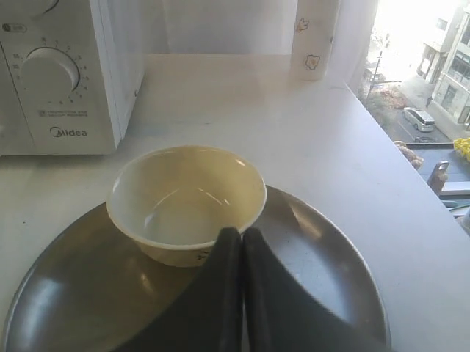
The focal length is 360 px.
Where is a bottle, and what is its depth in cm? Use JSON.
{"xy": [316, 37], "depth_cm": 59.1}
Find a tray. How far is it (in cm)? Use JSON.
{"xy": [324, 257], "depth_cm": 31.0}
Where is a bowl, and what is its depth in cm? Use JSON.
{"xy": [188, 202], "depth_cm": 35.5}
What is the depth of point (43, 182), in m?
0.394
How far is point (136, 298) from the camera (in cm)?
28.2
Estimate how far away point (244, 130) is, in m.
0.500
